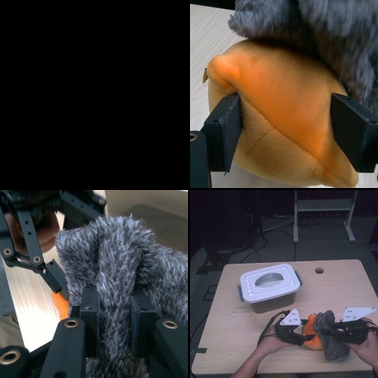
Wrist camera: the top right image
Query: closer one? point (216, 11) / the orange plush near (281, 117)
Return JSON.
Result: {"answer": "orange plush near (281, 117)"}
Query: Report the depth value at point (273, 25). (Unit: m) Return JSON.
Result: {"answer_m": 0.107}
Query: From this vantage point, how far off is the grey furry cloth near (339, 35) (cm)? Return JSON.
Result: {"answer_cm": 9.0}
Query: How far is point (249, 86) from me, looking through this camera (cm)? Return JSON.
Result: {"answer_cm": 8.8}
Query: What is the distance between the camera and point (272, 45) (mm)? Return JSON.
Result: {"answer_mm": 96}
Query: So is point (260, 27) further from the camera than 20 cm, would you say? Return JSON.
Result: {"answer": false}
